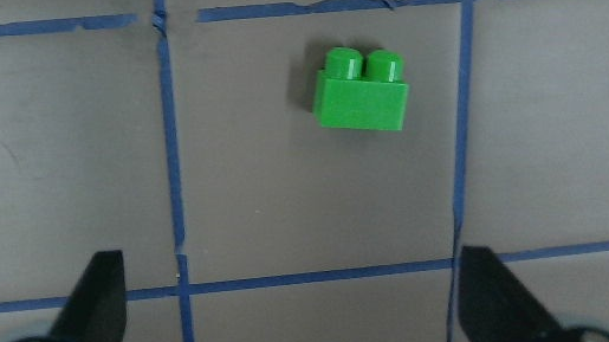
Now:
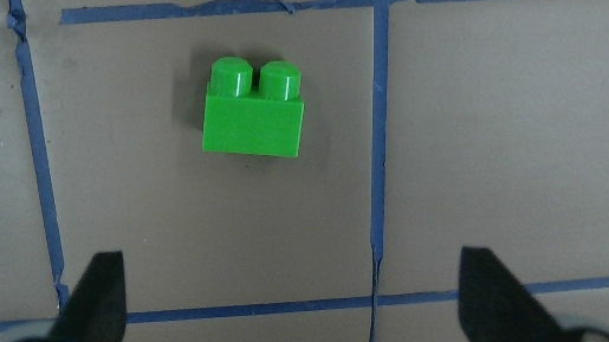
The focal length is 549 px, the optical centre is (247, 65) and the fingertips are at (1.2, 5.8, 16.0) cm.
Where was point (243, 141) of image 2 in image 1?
[356, 117]
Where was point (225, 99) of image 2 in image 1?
[341, 82]
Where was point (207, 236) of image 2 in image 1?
[312, 205]
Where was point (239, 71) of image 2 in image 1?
[351, 58]
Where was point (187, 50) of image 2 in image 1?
[303, 42]
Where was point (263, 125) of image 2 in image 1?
[373, 103]
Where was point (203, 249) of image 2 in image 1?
[308, 218]
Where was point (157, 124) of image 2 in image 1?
[274, 107]
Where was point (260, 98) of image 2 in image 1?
[370, 81]
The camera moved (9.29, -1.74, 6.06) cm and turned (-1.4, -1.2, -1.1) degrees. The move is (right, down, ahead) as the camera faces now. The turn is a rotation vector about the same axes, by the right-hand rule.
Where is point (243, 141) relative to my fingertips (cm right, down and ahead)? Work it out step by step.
Same point in image 1: (356, 117)
Lens distortion: small
Corrected for the turn = (356, 117) rotated by (1.4, 1.2, 1.1) degrees = (367, 106)
Parallax in x = 367 - 243 = 124 px
Pixels from centre = 367 - 247 = 120 px
Depth = (focal length * move right - pixels from centre * move ahead) / parallax = (549 * 9.29 - 120 * 6.06) / 124 = (5100.21 - 727.2) / 124 = 4373.01 / 124 = 35.3 cm
Right of the camera = (x - centre x) * depth / focal length = (243 - 247) * 35.3 / 549 = -0.3 cm
Down from the camera = (y - centre y) * depth / focal length = (141 - 65) * 35.3 / 549 = 4.9 cm
From the fingertips = (right, down, depth) - fingertips = (-0.3, 4.9, 35.3) - (1.2, 5.8, 16.0) = (-1.5, -0.9, 19.3) cm
Would closing now pinch that exact spot? no
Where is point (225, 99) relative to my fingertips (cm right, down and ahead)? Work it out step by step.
Same point in image 1: (341, 82)
Lens distortion: small
Corrected for the turn = (341, 82) rotated by (1.4, 1.2, 1.1) degrees = (353, 71)
Parallax in x = 353 - 225 = 128 px
Pixels from centre = 353 - 247 = 106 px
Depth = (focal length * move right - pixels from centre * move ahead) / parallax = (549 * 9.29 - 106 * 6.06) / 128 = (5100.21 - 642.36) / 128 = 4457.85 / 128 = 34.8 cm
Right of the camera = (x - centre x) * depth / focal length = (225 - 247) * 34.8 / 549 = -1.4 cm
Down from the camera = (y - centre y) * depth / focal length = (99 - 65) * 34.8 / 549 = 2.2 cm
From the fingertips = (right, down, depth) - fingertips = (-1.4, 2.2, 34.8) - (1.2, 5.8, 16.0) = (-2.6, -3.6, 18.8) cm
Would closing now pinch that exact spot? no
